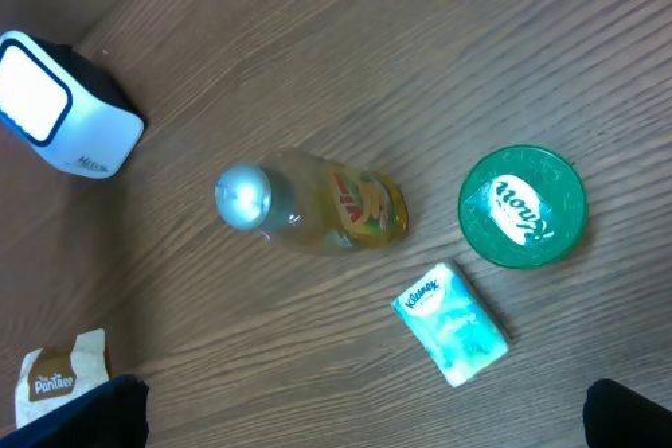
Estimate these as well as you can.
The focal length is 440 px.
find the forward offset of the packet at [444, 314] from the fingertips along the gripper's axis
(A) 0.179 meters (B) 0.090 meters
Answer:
A
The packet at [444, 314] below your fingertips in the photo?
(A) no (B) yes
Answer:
A
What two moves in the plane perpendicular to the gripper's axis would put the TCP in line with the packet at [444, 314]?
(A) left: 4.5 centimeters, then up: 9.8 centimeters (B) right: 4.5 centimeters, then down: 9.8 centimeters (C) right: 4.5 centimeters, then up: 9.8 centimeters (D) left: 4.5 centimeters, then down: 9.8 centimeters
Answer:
B
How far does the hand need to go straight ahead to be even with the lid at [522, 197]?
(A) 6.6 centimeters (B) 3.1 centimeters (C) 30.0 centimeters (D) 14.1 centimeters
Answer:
D
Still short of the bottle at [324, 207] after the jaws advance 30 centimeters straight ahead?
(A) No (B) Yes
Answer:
A
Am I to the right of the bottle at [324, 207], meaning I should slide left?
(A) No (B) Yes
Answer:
B
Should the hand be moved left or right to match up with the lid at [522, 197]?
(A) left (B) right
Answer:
B
